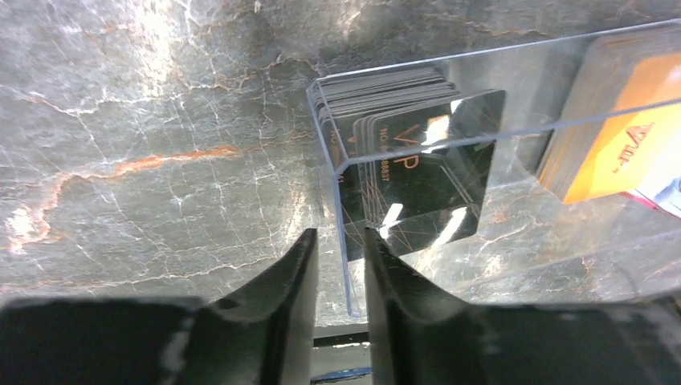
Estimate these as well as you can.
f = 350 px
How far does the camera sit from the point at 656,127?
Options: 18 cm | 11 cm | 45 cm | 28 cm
18 cm
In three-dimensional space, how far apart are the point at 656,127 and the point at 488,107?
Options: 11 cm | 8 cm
11 cm
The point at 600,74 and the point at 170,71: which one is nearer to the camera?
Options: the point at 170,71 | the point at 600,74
the point at 170,71
